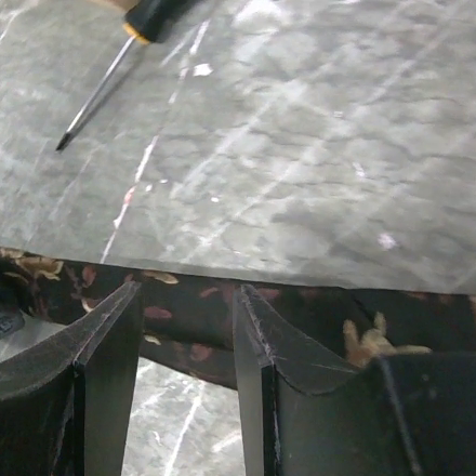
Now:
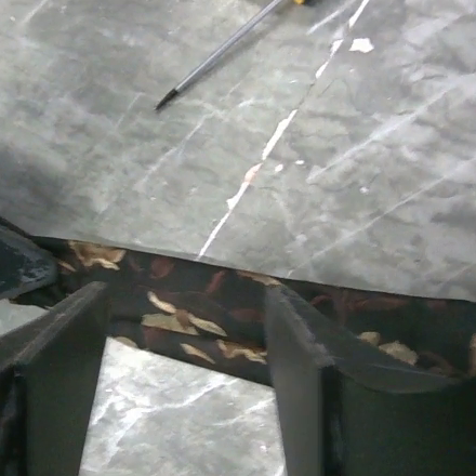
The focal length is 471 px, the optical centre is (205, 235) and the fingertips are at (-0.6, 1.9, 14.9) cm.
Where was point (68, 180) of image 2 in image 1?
[6, 216]
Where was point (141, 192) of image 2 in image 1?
[54, 220]
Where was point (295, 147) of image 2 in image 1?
[159, 168]
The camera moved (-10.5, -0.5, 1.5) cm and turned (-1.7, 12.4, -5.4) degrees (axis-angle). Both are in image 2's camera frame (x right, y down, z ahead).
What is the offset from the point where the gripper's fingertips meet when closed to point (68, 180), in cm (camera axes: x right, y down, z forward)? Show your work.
In image 1: (6, 216)
Lens distortion: small
Without the rotation = (6, 216) rotated by (1.7, -12.4, 5.4) degrees = (-125, 172)
Shift in x = -125 − 68 = -193 px
Pixels from centre = -125 − 205 = -330 px
Depth = (focal length × move right − pixels from centre × move ahead) ÷ shift = (471 × (-10.5) − (-330) × 1.5) ÷ (-193) = (-4945.5 − (-495)) ÷ (-193) = -4450.5 ÷ (-193) = 23.1 cm
Right of the camera = (x − centre x) × depth ÷ focal length = (68 − 205) × 23.1 ÷ 471 = -6.7 cm
Down from the camera = (y − centre y) × depth ÷ focal length = (180 − 235) × 23.1 ÷ 471 = -2.7 cm
Offset = (right, down, depth) − fingertips = (-6.7, -2.7, 23.1) − (-0.6, 1.9, 14.9) = (-6.1, -4.6, 8.2) cm
Is that point where the fingertips would close? no
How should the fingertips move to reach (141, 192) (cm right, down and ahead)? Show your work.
In image 1: (54, 220)
Lens distortion: small
Without the rotation = (54, 220) rotated by (1.7, -12.4, 5.4) degrees = (-66, 183)
Shift in x = -66 − 141 = -207 px
Pixels from centre = -66 − 205 = -271 px
Depth = (focal length × move right − pixels from centre × move ahead) ÷ shift = (471 × (-10.5) − (-271) × 1.5) ÷ (-207) = (-4945.5 − (-406.5)) ÷ (-207) = -4539 ÷ (-207) = 21.9 cm
Right of the camera = (x − centre x) × depth ÷ focal length = (141 − 205) × 21.9 ÷ 471 = -3.0 cm
Down from the camera = (y − centre y) × depth ÷ focal length = (192 − 235) × 21.9 ÷ 471 = -2.0 cm
Offset = (right, down, depth) − fingertips = (-3.0, -2.0, 21.9) − (-0.6, 1.9, 14.9) = (-2.4, -3.9, 7.0) cm
Is that point where the fingertips would close? no
